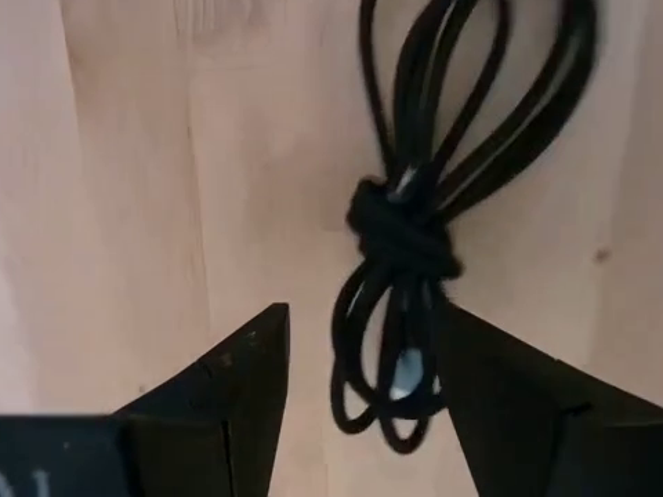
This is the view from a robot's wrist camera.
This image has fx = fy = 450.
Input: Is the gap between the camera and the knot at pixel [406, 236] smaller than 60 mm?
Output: no
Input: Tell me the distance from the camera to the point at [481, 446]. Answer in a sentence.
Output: The camera is 82 mm from the point at [481, 446].
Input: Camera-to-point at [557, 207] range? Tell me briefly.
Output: 139 mm or so.
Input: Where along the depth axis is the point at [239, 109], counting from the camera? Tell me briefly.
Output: Depth: 150 mm.
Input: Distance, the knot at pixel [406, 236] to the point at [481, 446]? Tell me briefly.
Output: Estimated: 62 mm.
